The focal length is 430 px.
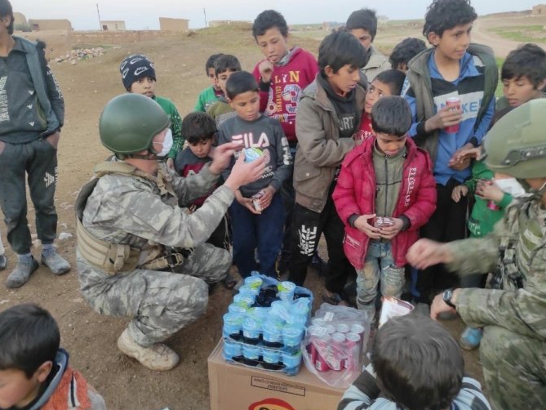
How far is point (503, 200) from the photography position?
3305 millimetres

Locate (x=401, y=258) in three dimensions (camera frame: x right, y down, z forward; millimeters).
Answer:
(1038, 433, 3505)

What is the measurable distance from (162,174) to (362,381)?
223cm

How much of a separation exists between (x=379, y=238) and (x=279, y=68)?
2.10 meters

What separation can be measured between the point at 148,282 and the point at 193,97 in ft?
39.8

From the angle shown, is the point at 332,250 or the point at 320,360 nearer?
the point at 320,360

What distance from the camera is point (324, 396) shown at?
2.65 meters

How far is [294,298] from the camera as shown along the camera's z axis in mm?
3284

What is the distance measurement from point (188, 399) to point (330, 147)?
222cm

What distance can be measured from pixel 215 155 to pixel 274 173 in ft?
1.94

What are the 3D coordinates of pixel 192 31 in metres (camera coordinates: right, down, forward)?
(-5.11, -10.97, 27.57)

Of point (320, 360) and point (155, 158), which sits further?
point (155, 158)

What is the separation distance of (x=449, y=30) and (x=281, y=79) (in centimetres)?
164

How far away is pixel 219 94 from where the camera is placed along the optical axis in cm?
503

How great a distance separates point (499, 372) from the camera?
8.01ft

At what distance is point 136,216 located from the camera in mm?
2924

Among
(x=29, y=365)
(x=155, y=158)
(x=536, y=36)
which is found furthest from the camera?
(x=536, y=36)

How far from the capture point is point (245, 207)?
13.1 ft

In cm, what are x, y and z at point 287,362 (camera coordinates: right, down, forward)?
(9, 98, 270)

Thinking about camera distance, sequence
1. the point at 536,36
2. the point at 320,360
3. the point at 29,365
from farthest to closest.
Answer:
1. the point at 536,36
2. the point at 320,360
3. the point at 29,365

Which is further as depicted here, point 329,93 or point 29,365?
point 329,93

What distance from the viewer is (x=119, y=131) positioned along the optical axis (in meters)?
2.97

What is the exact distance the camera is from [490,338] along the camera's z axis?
2.44 meters
